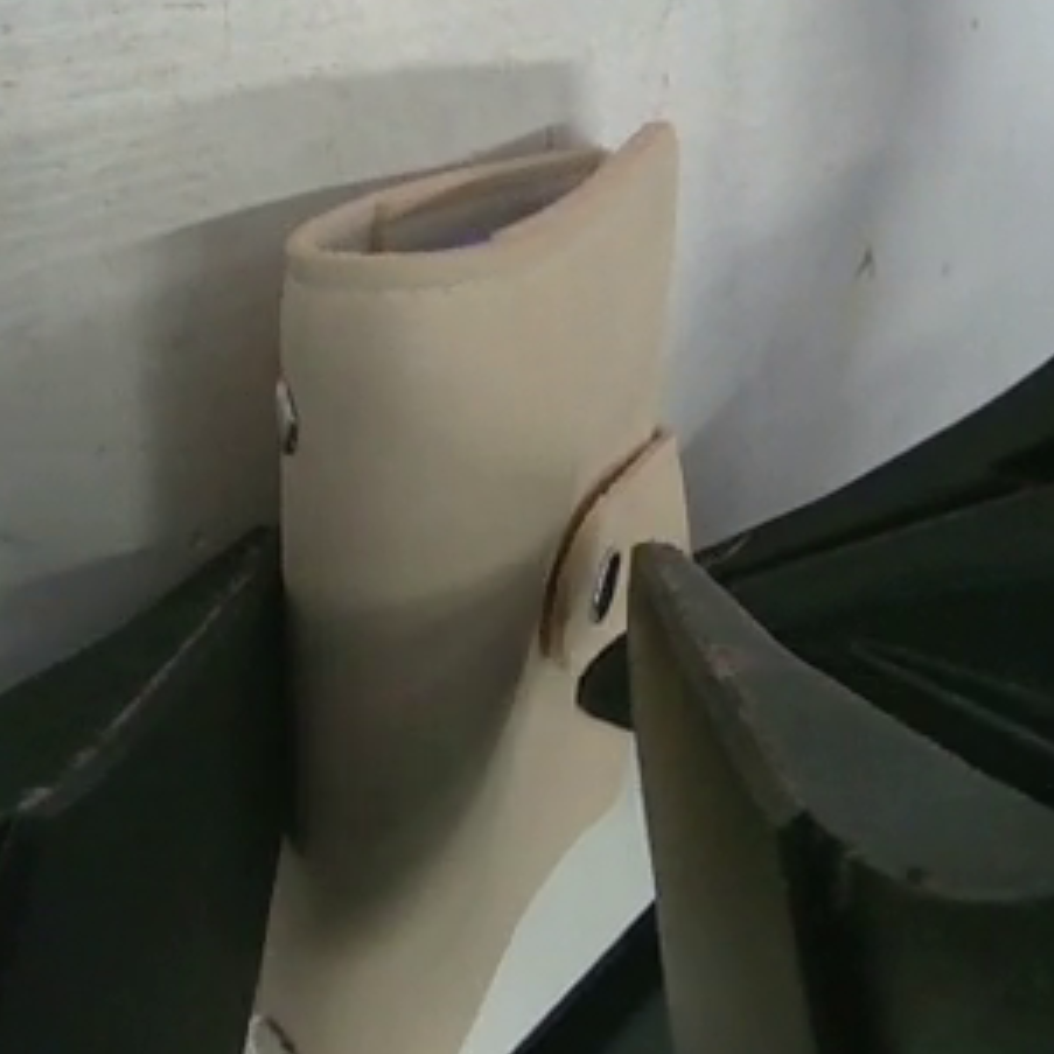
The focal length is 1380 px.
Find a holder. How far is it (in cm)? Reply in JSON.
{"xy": [449, 362], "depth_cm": 12.8}
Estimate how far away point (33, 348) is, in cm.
12.1
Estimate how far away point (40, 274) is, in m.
0.120
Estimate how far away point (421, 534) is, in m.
0.135
